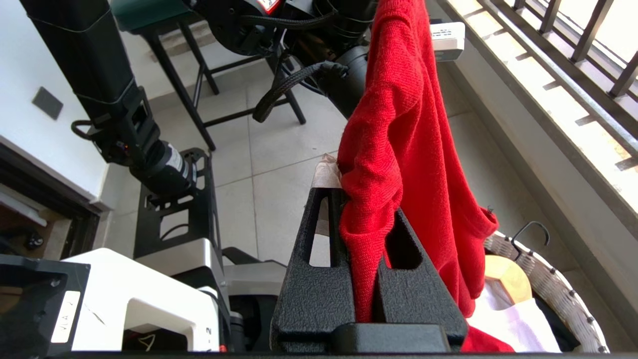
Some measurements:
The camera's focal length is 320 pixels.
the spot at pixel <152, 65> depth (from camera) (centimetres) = 155
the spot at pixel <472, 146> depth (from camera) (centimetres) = 107
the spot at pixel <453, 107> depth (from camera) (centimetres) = 119
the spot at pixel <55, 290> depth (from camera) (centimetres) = 27
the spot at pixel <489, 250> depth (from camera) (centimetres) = 59
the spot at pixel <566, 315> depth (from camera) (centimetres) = 49
